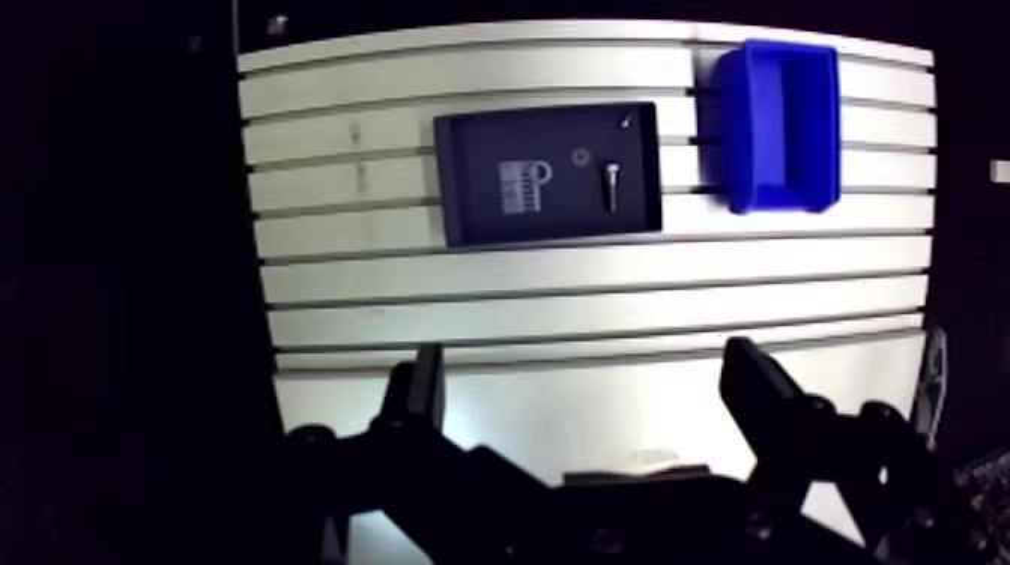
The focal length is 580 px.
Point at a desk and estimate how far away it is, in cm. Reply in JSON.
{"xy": [600, 308], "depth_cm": 58.9}
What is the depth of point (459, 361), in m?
0.609
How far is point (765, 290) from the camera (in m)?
0.579
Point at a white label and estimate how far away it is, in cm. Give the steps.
Position in the image: (522, 188)
Opposite edges: (525, 162), (527, 213)
Size in pixels = √((527 - 525)² + (213 - 162)²) = 51 px
True size ≈ 5.0 cm
Depth = focal length · true size / size in pixels = 580 · 5.0 / 51 = 56.9 cm
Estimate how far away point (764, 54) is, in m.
0.486
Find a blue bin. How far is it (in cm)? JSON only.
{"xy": [774, 119], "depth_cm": 52.9}
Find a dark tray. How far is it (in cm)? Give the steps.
Position in the image: (481, 142)
Opposite edges: (440, 181), (658, 165)
Size in pixels = √((658 - 440)² + (181 - 165)²) = 219 px
True size ≈ 20.9 cm
Depth = focal length · true size / size in pixels = 580 · 20.9 / 219 = 55.4 cm
